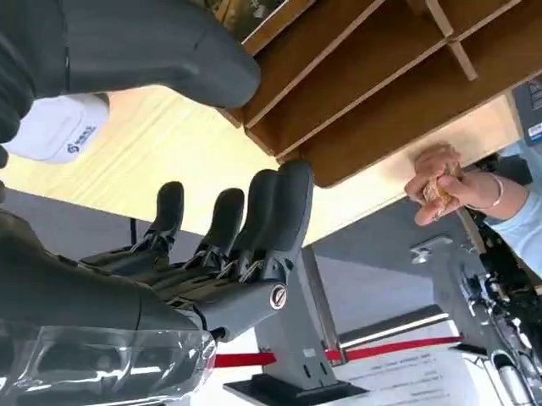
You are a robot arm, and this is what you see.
Find the difference in distance from the camera, pixel x=132, y=185 versus pixel x=374, y=144. A rough figure will do.
About 207 mm.
Is pixel x=492, y=341 more distant from the camera than 4000 mm? Reply YES or NO.
NO.
Depth to pixel x=417, y=178, please. A rough figure will do.
About 493 mm.
What's the depth to pixel x=52, y=214? A rough figure will do.
About 1604 mm.
pixel x=517, y=283 further from lens than pixel x=190, y=205
Reply YES or NO.
YES.
Tell me how far it is between pixel x=52, y=214 and pixel x=374, y=144. A rough figure will do.
About 1752 mm.
